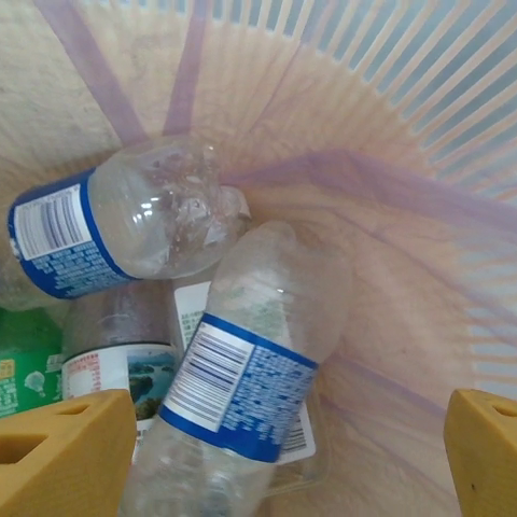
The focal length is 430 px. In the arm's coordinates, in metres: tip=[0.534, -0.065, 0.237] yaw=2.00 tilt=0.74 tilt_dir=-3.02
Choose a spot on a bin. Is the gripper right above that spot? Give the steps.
Bin: pixel (456, 134)
Spot straight below the gripper: (245, 387)
Error right in the picture ~ 0.051 m
Error up in the picture ~ 0.075 m
Picture right, in the arm's axes = (cos(yaw), sin(yaw)) = (cos(2.00), sin(2.00)) = (-0.416, 0.909)
Picture up, in the arm's axes = (-sin(yaw), cos(yaw)) = (-0.909, -0.416)
Move = error right * picture right + error up * picture up = 0.051 * (-0.416, 0.909) + 0.075 * (-0.909, -0.416) = (-0.089, 0.015) m
Target = tip + move = (0.534, -0.065) + (-0.089, 0.015) = (0.445, -0.050) m
Length of the move = sqrt((-0.089)**2 + 0.015**2) = 0.090 m
Lined up (within 0.02 m)? 0.090 >= 0.02, so no
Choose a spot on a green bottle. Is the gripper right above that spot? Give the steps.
Green bottle: pixel (3, 361)
Spot straight below the gripper: (245, 387)
Error right in the picture ~ -0.111 m
Error up in the picture ~ 0.008 m
Picture right, in the arm's axes = (cos(yaw), sin(yaw)) = (cos(2.00), sin(2.00)) = (-0.416, 0.909)
Picture up, in the arm's axes = (-sin(yaw), cos(yaw)) = (-0.909, -0.416)
Move = error right * picture right + error up * picture up = -0.111 * (-0.416, 0.909) + 0.008 * (-0.909, -0.416) = (0.039, -0.104) m
Target = tip + move = (0.534, -0.065) + (0.039, -0.104) = (0.573, -0.169) m
Length of the move = sqrt(0.039**2 + (-0.104)**2) = 0.111 m
Lined up (within 0.02 m)? 0.111 >= 0.02, so no
